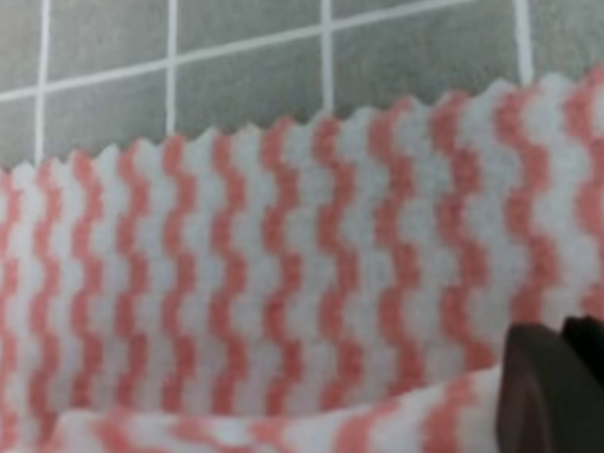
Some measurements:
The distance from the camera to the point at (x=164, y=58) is 8.7 in.
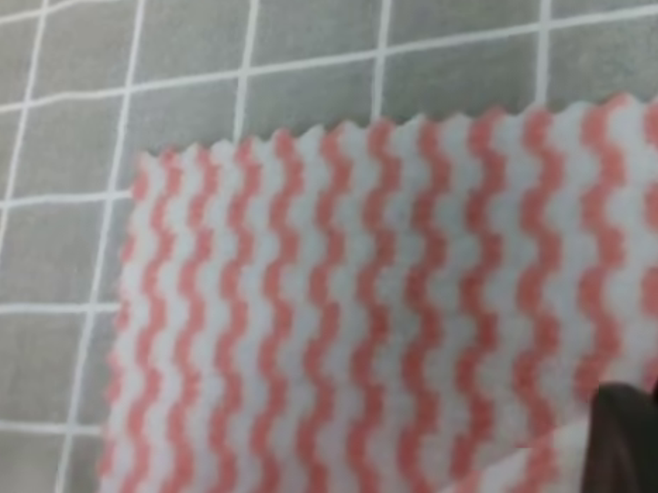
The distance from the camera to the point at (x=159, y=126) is 11.4 in.
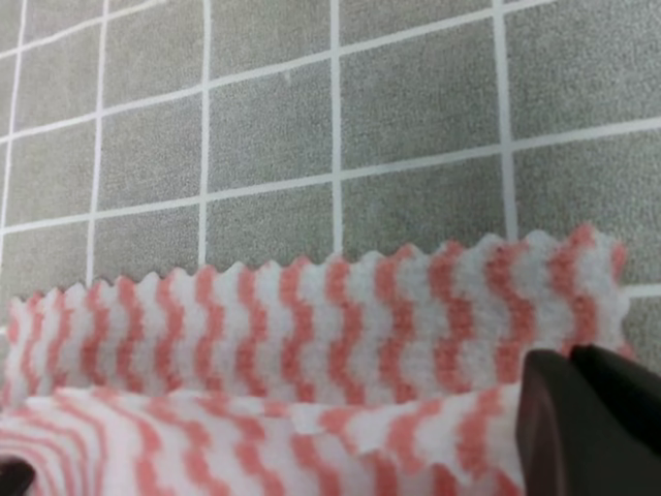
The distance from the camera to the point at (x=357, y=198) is 6.9 in.
